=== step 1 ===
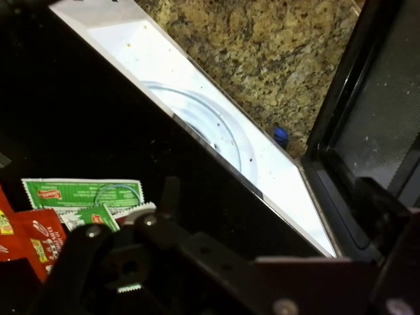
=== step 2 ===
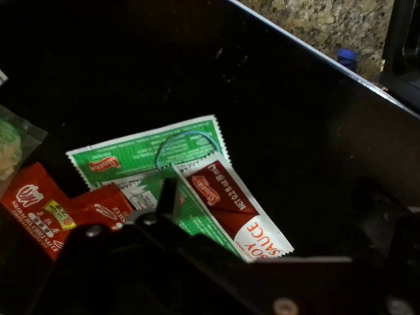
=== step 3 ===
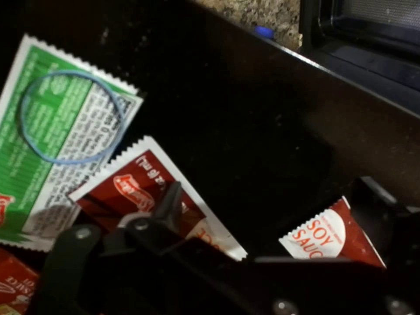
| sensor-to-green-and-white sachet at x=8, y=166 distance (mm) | 131 |
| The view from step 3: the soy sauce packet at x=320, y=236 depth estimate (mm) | 188 |
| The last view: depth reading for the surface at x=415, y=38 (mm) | 255 |
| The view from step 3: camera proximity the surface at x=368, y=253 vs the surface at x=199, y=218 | surface at x=199, y=218 |
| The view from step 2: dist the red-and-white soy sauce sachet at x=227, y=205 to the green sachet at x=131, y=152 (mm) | 70 |
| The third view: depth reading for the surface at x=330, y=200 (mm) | 178 |
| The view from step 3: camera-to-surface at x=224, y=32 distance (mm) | 123 |
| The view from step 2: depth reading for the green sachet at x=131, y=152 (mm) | 196 |
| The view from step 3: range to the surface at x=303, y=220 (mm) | 181 |
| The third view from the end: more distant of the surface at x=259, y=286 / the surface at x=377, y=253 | surface at x=377, y=253 |
